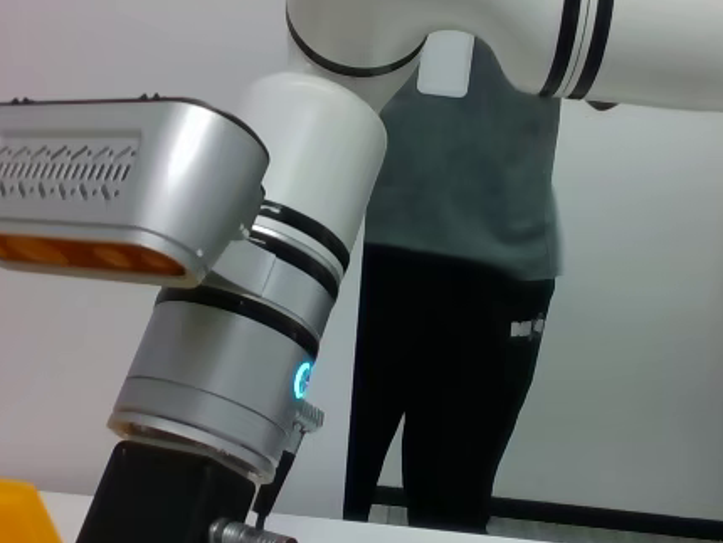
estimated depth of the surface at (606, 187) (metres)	2.52
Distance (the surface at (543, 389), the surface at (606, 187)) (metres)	0.54
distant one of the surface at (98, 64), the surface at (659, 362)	surface at (659, 362)
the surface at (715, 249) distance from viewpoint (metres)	2.54
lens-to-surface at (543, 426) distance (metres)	2.64
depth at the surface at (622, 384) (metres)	2.61
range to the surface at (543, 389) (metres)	2.62
